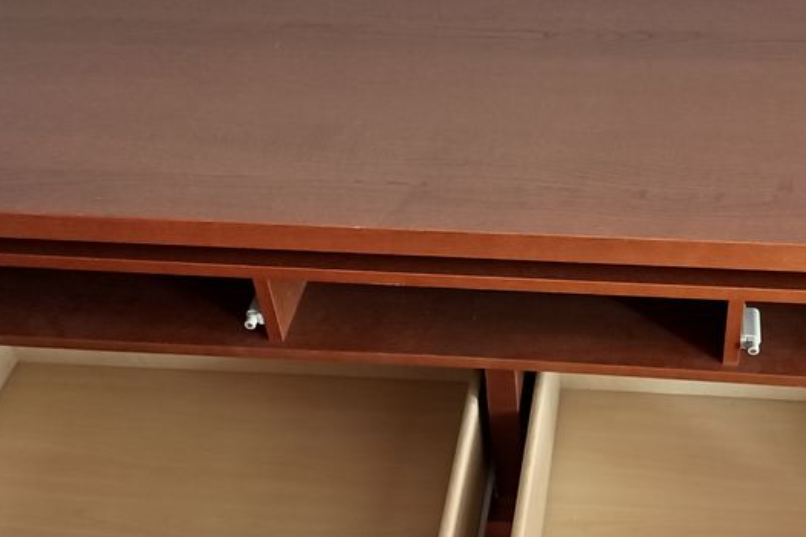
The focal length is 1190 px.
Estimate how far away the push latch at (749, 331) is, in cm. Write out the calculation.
Edges: (753, 306), (749, 356)
Actual span ≈ 5.1 cm
Span in the image = √((753 - 749)² + (356 - 306)²) = 50 px
Distance = focal length · actual span / span in the image = 1190 · 5.1 / 50 = 121.4 cm
